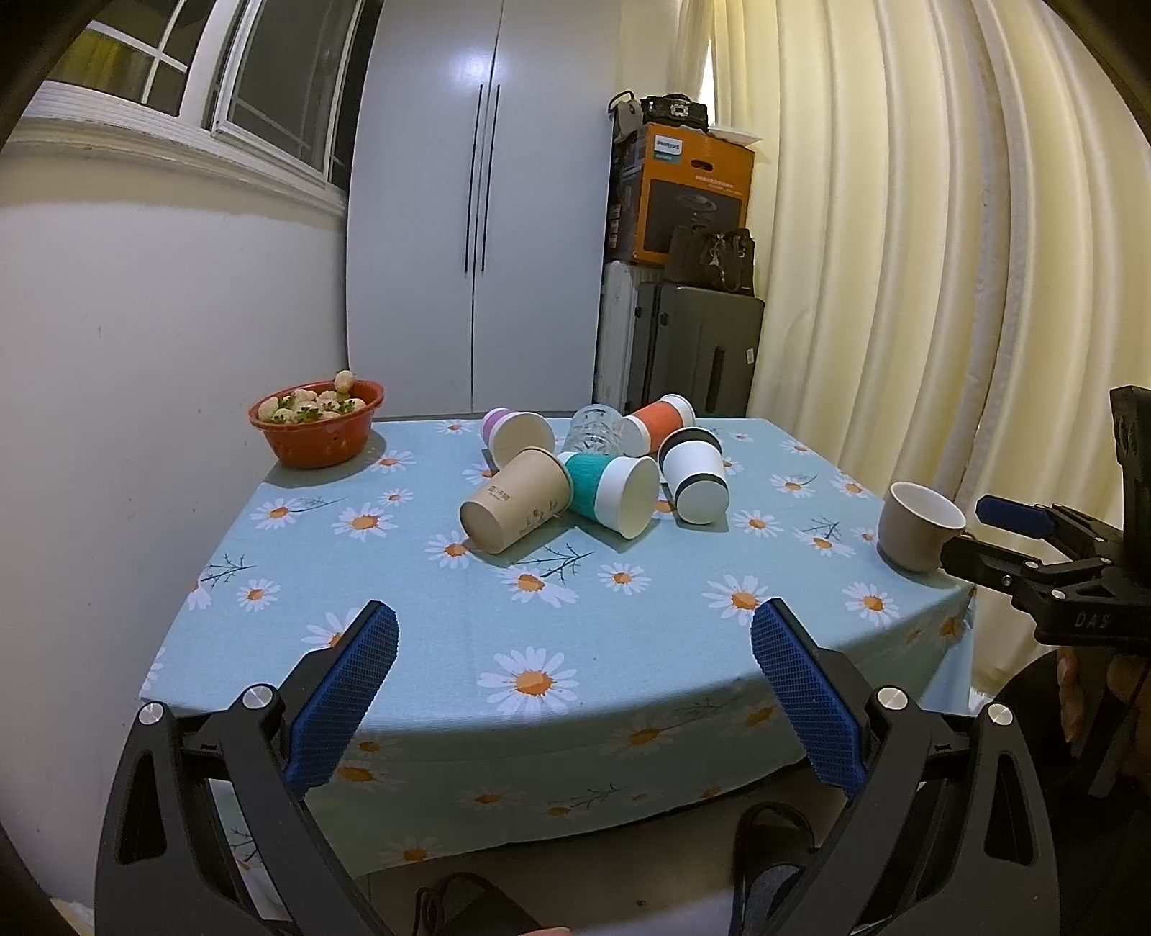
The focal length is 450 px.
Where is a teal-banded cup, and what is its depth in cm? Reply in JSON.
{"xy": [612, 492], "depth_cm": 37.9}
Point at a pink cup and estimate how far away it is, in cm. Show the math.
Position in the image: (519, 433)
Opposite edges: (485, 443), (546, 422)
Size in the image = √((546 − 485)² + (443 − 422)²) = 65 px
Physical size ≈ 7.3 cm
Distance = focal length × physical size ÷ size in the image = 450 × 7.3 ÷ 65 = 50.5 cm
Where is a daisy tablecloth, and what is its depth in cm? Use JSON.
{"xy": [576, 634], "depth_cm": 29.7}
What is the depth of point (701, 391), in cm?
140.1
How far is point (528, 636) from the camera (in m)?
0.29
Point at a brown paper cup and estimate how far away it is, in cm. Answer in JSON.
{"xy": [515, 508], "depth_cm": 36.0}
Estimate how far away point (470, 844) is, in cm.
30.5
